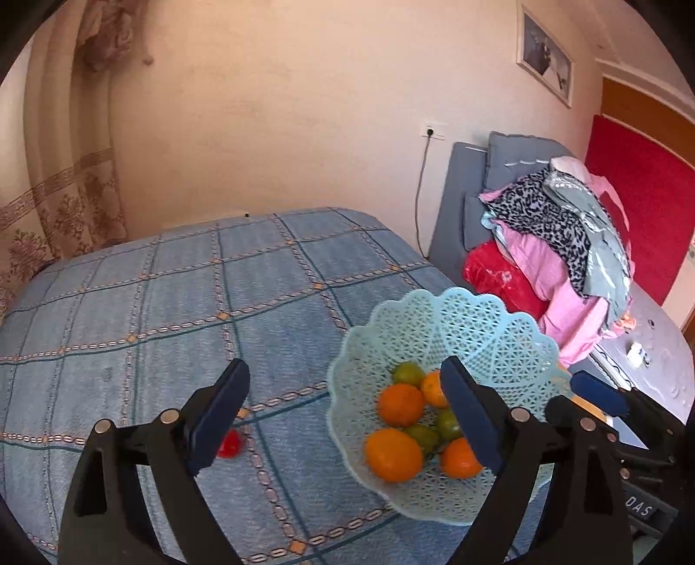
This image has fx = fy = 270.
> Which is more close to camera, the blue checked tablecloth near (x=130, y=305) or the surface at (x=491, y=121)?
the blue checked tablecloth near (x=130, y=305)
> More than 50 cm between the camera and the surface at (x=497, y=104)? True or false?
true
